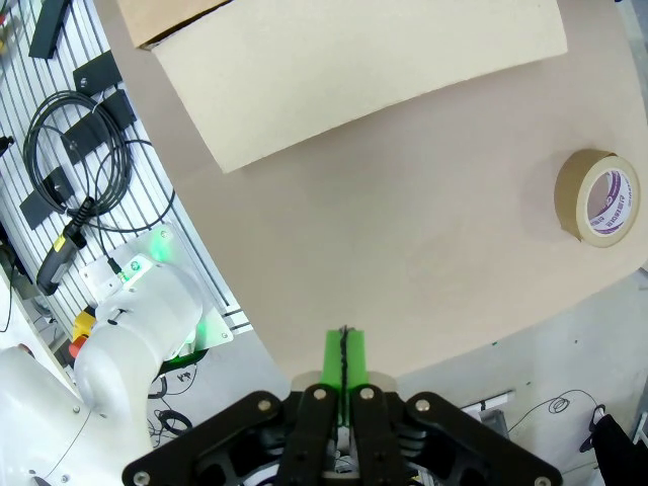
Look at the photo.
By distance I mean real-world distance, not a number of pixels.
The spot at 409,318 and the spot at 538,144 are 26.1 cm apart.
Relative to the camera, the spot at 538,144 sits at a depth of 34.6 cm.
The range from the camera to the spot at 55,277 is 56.5 cm.
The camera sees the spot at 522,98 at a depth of 32.8 cm.
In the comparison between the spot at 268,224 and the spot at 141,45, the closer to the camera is the spot at 141,45.
